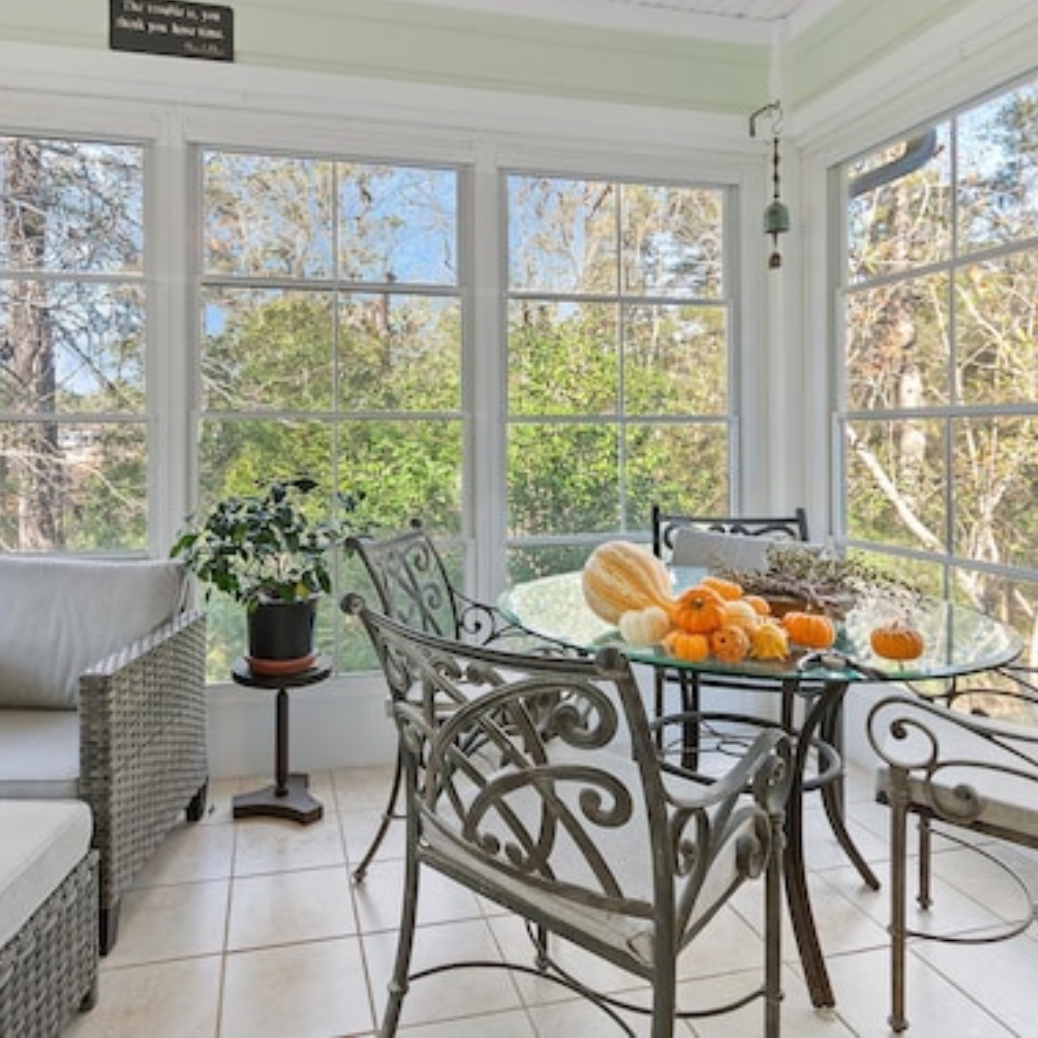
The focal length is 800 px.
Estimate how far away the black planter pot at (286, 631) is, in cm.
244.1
